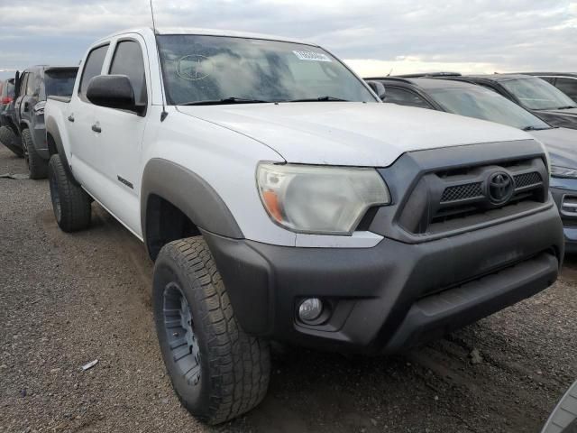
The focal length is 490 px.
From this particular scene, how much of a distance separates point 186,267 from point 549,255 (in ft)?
5.52

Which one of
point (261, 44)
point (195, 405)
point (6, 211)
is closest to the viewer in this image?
point (195, 405)

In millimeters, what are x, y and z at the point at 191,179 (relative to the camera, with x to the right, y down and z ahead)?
(-415, -160, 2109)

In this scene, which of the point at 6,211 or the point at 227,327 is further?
the point at 6,211

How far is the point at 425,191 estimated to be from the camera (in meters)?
1.81

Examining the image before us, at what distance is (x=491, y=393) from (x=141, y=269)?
286 centimetres

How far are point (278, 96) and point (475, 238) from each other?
155cm

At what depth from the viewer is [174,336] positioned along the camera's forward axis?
2479 mm

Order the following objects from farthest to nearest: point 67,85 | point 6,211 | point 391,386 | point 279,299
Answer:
point 67,85, point 6,211, point 391,386, point 279,299

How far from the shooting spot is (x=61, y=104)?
4914 mm

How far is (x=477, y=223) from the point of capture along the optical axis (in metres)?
1.97

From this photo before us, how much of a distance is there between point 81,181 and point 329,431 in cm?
317

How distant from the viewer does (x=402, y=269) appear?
1.72m

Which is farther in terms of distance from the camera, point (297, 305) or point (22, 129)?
point (22, 129)

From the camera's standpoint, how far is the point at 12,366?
2.73m

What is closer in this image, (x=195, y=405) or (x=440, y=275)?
(x=440, y=275)

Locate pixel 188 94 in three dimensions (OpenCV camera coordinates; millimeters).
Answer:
(-554, -679, 2736)

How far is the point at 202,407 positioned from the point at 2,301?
219cm

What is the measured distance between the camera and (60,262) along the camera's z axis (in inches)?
169

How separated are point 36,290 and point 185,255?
2.19m

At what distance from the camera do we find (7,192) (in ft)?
24.5

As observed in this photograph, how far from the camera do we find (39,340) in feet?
9.82

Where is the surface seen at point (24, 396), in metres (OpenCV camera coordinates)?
(-1.33, 0.90, 2.47)
